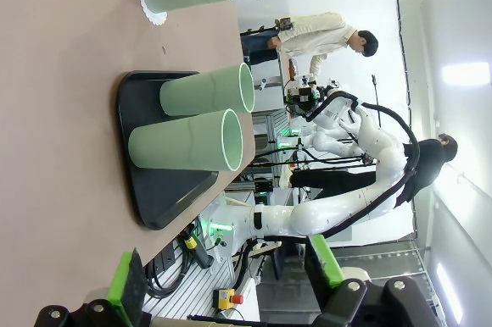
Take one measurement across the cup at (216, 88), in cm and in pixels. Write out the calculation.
Physical size ≈ 16.4 cm
Endpoints: (160, 91), (253, 87)
Size in the image = √((253 − 160)² + (91 − 87)²) = 93 px
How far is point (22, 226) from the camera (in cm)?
25.9
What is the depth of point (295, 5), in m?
3.512
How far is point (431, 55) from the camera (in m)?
3.714
